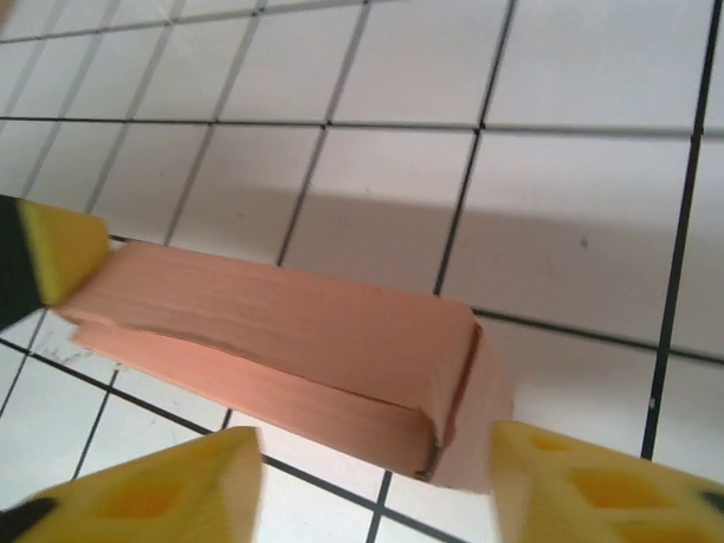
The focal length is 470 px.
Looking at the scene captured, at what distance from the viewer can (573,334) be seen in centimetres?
20.4

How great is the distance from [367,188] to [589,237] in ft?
0.40

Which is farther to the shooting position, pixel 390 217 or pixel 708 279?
pixel 390 217

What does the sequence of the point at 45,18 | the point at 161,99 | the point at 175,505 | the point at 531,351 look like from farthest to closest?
the point at 45,18 → the point at 161,99 → the point at 531,351 → the point at 175,505

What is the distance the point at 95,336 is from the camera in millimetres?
167

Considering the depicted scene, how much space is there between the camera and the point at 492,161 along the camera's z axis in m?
0.25

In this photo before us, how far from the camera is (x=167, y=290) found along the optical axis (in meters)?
0.15

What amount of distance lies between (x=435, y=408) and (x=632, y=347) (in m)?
0.13

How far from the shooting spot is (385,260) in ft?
0.83

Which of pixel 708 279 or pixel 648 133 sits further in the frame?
pixel 648 133

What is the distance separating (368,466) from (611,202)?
0.17 metres

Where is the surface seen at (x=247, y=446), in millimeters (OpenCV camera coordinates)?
(-21, 32, 85)

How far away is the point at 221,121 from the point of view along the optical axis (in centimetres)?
34.4

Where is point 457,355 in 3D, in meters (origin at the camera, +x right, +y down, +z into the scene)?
(0.024, 0.021, 0.118)

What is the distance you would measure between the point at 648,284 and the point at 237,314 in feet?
0.56

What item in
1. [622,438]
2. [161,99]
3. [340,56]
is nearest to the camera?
[622,438]

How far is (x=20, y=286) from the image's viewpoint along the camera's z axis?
0.489ft

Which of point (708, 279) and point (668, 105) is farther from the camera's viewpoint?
point (668, 105)

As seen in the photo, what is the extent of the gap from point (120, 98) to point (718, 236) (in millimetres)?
442

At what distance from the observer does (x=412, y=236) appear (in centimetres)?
25.1

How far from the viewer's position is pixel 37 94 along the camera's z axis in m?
0.47

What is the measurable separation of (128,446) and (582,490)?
28.8cm

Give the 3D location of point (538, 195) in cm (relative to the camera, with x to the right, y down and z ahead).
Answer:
(8.7, -3.7, 23.0)
